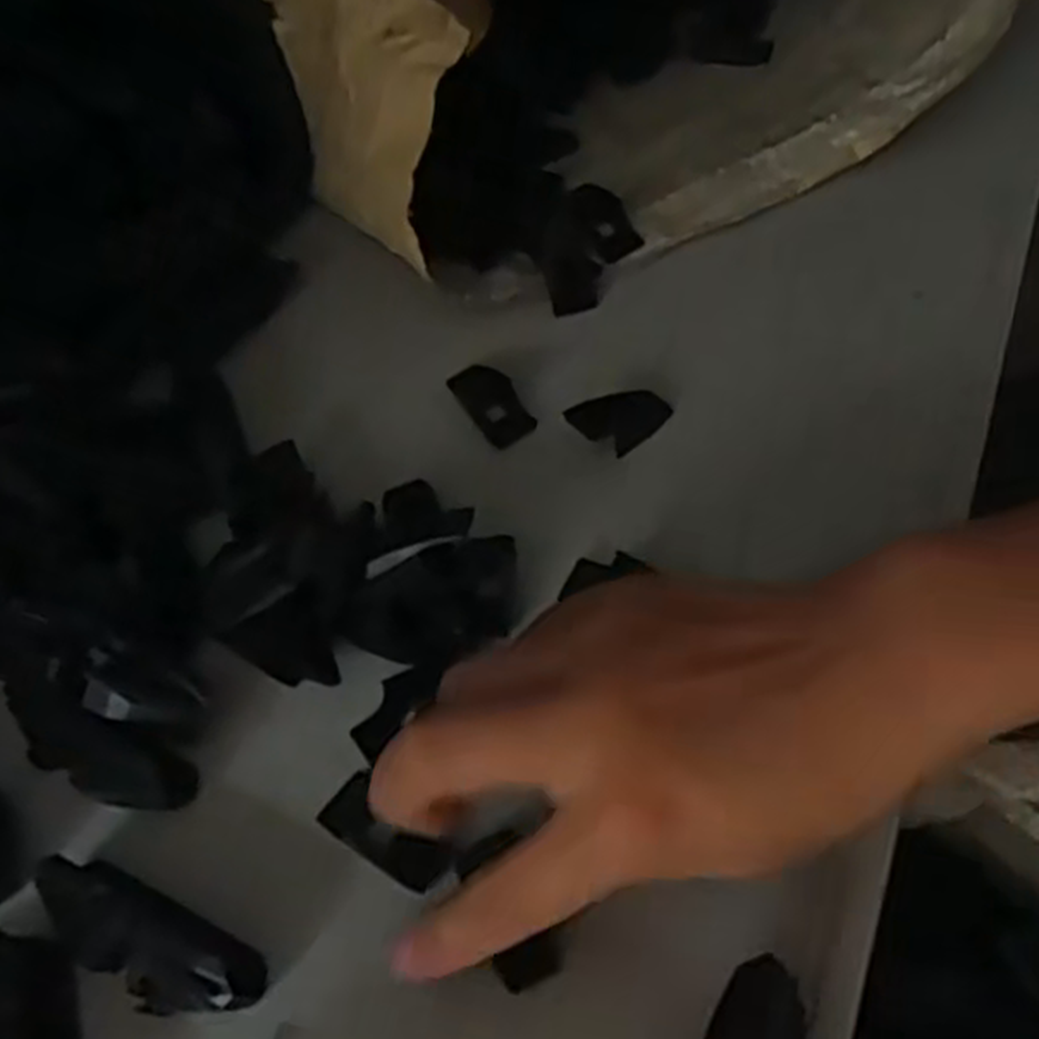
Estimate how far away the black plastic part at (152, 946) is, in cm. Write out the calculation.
Edge pixels: (36, 870), (258, 1002)
Physical size ≈ 6.9 cm
Size in pixels = sqrt((258 - 36)^2 + (1002 - 870)^2) = 258 px
Focal length ≈ 1130 px
Depth = focal length * physical size / size in pixels = 1130 * 6.9 / 258 = 30.2 cm
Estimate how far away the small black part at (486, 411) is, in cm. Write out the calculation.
Edge pixels: (467, 367), (518, 442)
Physical size ≈ 3.4 cm
Size in pixels = sqrt((518 - 467)^2 + (442 - 367)^2) = 91 px
Depth = focal length * physical size / size in pixels = 1130 * 3.4 / 91 = 42.2 cm
